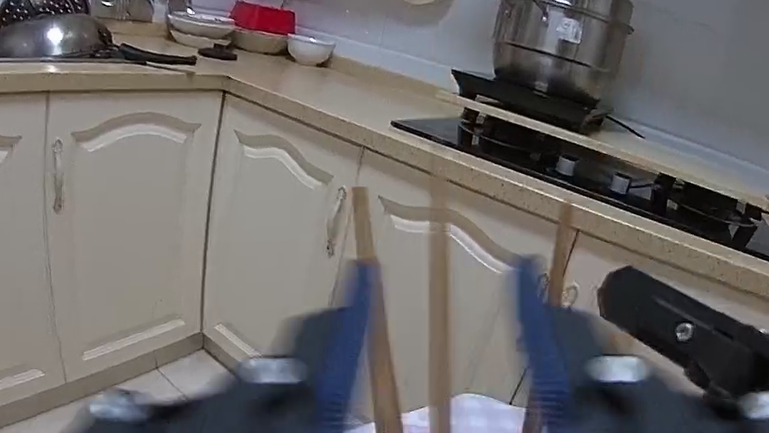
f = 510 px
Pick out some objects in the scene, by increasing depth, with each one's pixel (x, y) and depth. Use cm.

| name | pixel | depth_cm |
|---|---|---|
| white bowl | [209, 27] | 138.8 |
| white bowl | [259, 42] | 154.1 |
| white bowl | [304, 49] | 157.1 |

